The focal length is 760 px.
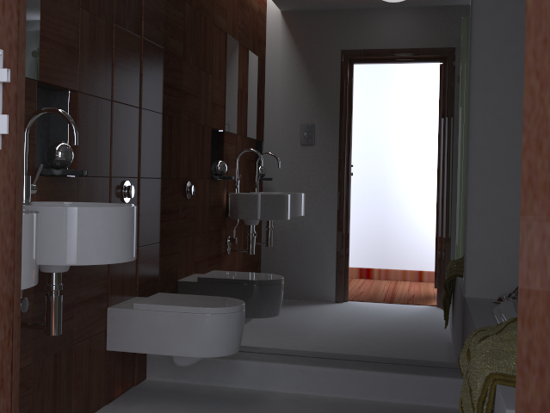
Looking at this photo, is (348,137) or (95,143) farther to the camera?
(348,137)

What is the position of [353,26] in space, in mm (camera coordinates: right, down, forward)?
(360, -832, 3536)

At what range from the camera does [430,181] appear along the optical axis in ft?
11.5

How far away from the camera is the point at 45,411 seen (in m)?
2.64

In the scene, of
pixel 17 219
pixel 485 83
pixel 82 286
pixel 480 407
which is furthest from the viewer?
pixel 485 83

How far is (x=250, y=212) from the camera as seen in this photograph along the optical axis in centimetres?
365

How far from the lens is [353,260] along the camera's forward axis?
3.57m

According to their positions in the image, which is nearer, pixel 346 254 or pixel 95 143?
pixel 95 143

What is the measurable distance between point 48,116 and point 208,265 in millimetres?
1200

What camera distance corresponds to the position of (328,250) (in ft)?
11.8

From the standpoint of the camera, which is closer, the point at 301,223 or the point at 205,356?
the point at 205,356

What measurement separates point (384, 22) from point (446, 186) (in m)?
0.80

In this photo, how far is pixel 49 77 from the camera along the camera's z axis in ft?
8.48

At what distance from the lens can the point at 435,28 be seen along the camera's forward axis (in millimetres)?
3468

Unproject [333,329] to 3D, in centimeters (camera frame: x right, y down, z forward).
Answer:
(27, 57, 359)

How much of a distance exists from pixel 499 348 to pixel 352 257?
136 centimetres

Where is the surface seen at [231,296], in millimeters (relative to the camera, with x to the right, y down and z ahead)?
(-208, 433, 3682)

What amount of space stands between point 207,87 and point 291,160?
544 millimetres

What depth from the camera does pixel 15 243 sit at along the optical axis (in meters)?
1.13

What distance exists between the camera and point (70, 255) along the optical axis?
2.12 m

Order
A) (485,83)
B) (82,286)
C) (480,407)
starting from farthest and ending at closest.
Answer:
(485,83)
(82,286)
(480,407)

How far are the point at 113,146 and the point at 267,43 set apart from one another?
95 cm

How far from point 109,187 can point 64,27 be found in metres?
0.72
